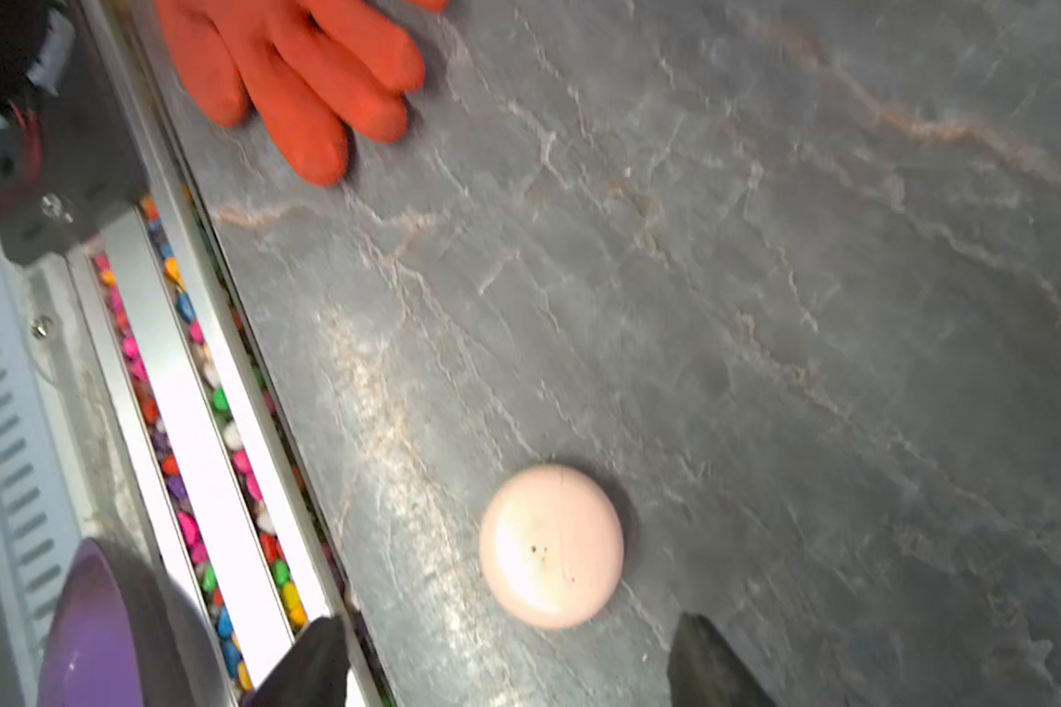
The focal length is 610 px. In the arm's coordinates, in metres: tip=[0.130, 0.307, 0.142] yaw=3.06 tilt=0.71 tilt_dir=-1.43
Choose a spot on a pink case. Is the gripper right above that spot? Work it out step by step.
Pink case: pixel (550, 544)
Where the gripper would land: (562, 545)
Error right in the picture ≈ -0.004 m
Error up in the picture ≈ 0.001 m
Picture right, in the arm's axes = (cos(yaw), sin(yaw)) = (cos(3.06), sin(3.06)) = (-0.997, 0.082)
Picture up, in the arm's axes = (-sin(yaw), cos(yaw)) = (-0.082, -0.997)
Move = error right * picture right + error up * picture up = -0.004 * (-0.997, 0.082) + 0.001 * (-0.082, -0.997) = (0.004, -0.001) m
Goal = tip + move = (0.130, 0.307) + (0.004, -0.001) = (0.134, 0.306) m
Length of the move = sqrt(0.004^2 + (-0.001)^2) = 0.004 m
Lined up (within 0.02 m)? 0.004 < 0.02, so yes
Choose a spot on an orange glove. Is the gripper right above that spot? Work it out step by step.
Orange glove: pixel (275, 2)
Where the gripper would land: (562, 545)
Error right in the picture ≈ -0.116 m
Error up in the picture ≈ 0.202 m
Picture right, in the arm's axes = (cos(yaw), sin(yaw)) = (cos(3.06), sin(3.06)) = (-0.997, 0.082)
Picture up, in the arm's axes = (-sin(yaw), cos(yaw)) = (-0.082, -0.997)
Move = error right * picture right + error up * picture up = -0.116 * (-0.997, 0.082) + 0.202 * (-0.082, -0.997) = (0.099, -0.211) m
Goal = tip + move = (0.130, 0.307) + (0.099, -0.211) = (0.229, 0.096) m
Length of the move = sqrt(0.099^2 + (-0.211)^2) = 0.233 m
Lined up (within 0.02 m)? 0.233 >= 0.02, so no
